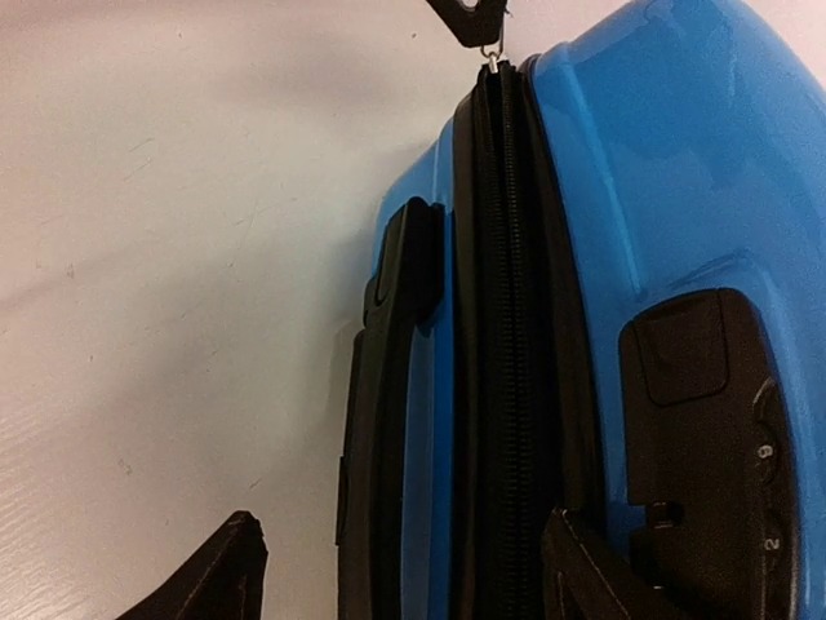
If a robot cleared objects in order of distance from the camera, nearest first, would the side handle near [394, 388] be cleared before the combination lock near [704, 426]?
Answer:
No.
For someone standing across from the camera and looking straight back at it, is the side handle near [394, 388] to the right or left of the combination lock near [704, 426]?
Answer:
Right.
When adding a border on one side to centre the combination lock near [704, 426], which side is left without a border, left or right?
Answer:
Left.
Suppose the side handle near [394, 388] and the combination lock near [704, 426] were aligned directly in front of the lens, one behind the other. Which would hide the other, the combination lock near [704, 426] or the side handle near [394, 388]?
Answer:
The combination lock.
